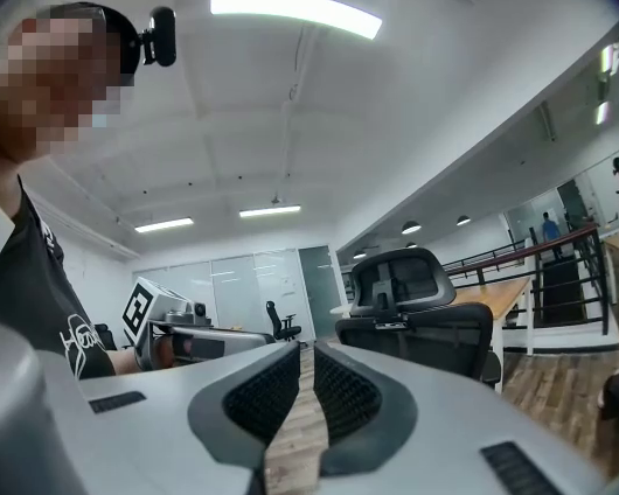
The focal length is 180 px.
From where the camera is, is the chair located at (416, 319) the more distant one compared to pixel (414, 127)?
Nope
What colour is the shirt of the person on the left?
Black
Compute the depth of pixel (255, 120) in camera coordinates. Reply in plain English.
The camera depth at pixel (255, 120) is 2.30 m.
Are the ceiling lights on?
Yes, they're lit.
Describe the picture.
A wide-angle view past a gripper's grey body and dark fingers shows a white-ceilinged office with office chairs, a desk, glass partitions and a person at the left holding a device.
